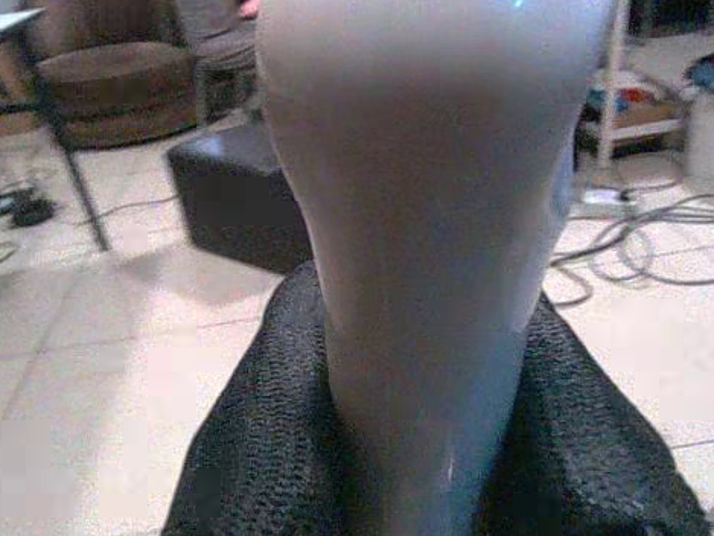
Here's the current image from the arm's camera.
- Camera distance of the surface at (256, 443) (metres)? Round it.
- 0.06 m
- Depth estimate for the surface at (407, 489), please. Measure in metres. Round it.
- 0.06 m
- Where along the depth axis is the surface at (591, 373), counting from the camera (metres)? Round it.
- 0.07 m
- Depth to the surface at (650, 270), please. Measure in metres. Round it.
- 1.33 m
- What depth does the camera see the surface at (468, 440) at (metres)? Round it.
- 0.06 m
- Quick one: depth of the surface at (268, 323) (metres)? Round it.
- 0.08 m
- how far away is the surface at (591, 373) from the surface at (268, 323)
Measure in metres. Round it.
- 0.04 m
